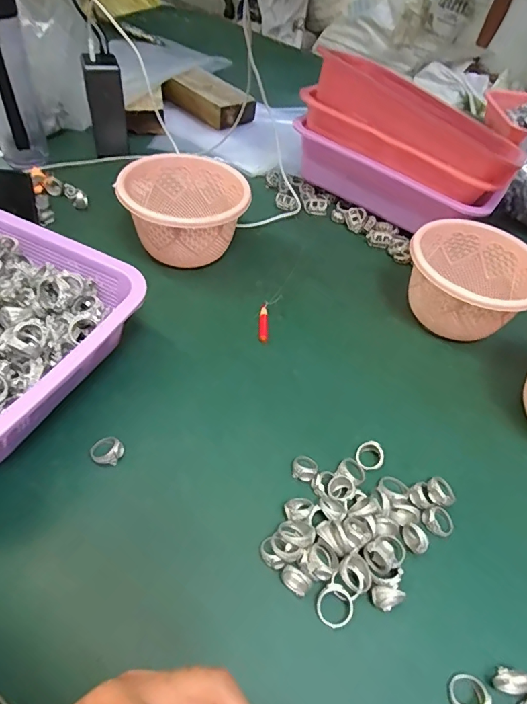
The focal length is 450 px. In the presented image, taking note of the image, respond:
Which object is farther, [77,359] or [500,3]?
[500,3]

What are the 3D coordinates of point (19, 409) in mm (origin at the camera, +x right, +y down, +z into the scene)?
(-166, 39, 303)

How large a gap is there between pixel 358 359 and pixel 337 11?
1.98 meters

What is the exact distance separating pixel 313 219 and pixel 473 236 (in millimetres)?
228

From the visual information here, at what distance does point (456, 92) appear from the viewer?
5.089 ft

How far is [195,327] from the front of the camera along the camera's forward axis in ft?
1.59

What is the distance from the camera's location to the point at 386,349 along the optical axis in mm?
508

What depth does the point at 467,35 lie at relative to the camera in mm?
1780

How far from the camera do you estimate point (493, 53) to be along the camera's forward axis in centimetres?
177.0

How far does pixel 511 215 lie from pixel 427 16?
1.28 metres

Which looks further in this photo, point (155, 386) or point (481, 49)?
point (481, 49)

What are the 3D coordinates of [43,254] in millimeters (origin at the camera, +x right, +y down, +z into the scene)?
(-221, -98, 449)

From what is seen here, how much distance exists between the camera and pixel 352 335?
0.51m

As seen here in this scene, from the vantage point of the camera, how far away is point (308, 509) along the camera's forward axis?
1.152ft

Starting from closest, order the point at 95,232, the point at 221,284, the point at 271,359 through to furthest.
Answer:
the point at 271,359
the point at 221,284
the point at 95,232

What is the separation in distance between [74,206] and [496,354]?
0.58m

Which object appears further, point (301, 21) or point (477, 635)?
point (301, 21)

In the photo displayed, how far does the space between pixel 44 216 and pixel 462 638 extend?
0.62 meters

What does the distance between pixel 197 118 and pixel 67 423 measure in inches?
27.59

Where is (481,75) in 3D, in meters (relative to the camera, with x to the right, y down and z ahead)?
(0.829, -1.052, 1.694)

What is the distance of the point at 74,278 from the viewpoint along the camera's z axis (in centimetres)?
41.0

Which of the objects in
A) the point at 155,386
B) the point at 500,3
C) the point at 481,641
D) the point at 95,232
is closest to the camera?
the point at 481,641

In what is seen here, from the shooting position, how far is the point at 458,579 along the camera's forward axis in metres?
0.35
